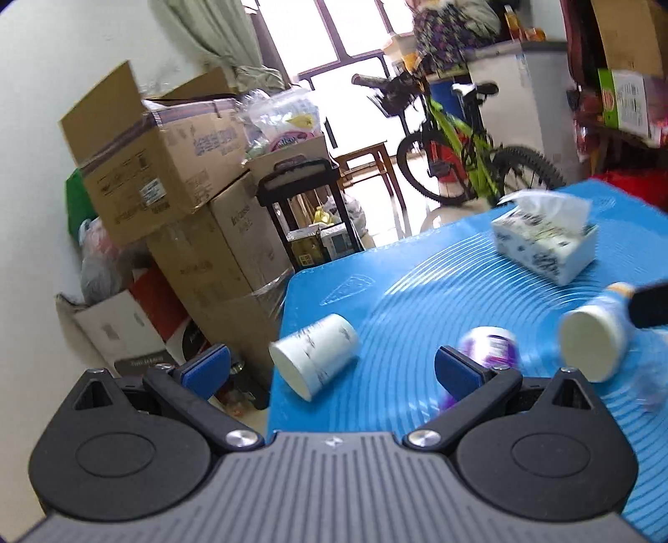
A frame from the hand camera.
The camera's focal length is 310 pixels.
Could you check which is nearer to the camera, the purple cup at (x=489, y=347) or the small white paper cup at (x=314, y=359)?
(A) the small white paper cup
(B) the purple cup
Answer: B
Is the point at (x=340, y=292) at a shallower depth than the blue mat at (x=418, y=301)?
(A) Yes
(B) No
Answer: B
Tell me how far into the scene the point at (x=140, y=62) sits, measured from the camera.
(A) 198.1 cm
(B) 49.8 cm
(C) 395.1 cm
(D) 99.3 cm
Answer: D
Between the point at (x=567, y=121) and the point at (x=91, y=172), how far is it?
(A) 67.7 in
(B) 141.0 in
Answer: A
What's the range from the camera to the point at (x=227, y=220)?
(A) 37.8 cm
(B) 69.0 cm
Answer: B
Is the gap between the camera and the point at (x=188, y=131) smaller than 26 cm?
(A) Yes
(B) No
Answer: B
